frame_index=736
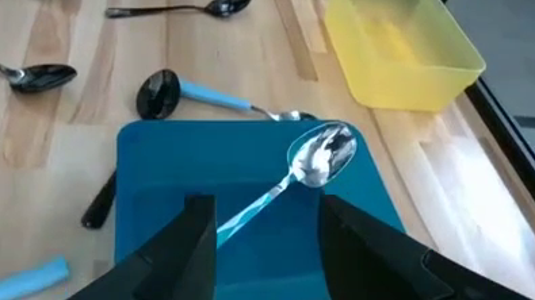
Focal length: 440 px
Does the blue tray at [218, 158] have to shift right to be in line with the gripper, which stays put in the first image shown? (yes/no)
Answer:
yes
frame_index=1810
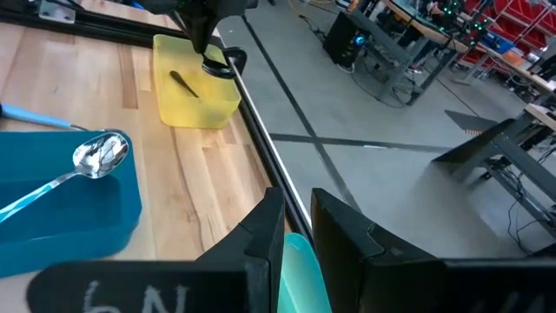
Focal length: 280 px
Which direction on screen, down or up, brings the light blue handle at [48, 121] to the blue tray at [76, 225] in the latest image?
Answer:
down
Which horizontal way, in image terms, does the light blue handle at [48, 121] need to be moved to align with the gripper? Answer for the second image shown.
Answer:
right
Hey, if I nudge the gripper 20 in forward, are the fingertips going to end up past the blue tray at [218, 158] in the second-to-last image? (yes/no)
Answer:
yes
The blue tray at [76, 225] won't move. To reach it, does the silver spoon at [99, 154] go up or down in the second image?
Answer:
down
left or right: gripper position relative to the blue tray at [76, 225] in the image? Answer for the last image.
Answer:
right
